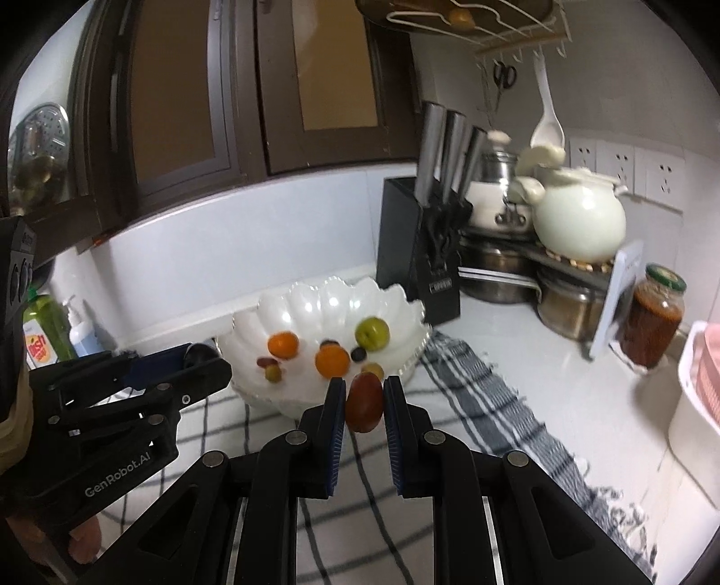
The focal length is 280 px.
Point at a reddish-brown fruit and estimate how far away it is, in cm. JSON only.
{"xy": [364, 402], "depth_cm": 11.3}
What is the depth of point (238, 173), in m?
0.502
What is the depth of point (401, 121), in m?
0.518
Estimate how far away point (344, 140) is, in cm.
49.5
